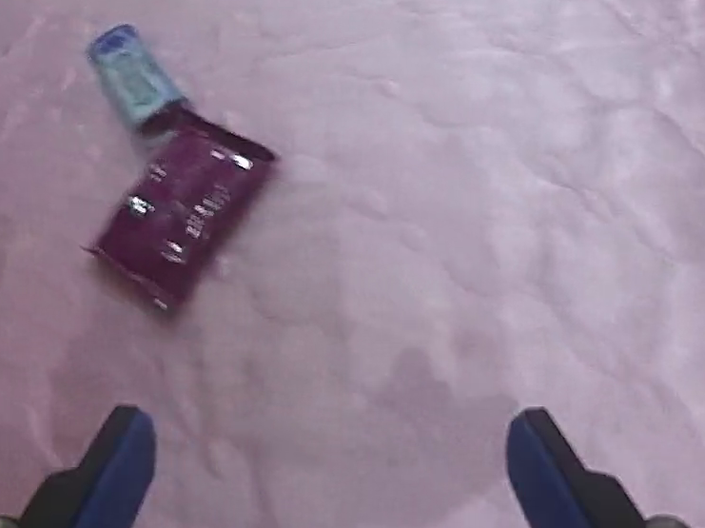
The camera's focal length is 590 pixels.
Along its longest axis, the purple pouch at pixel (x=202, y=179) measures 72 mm.
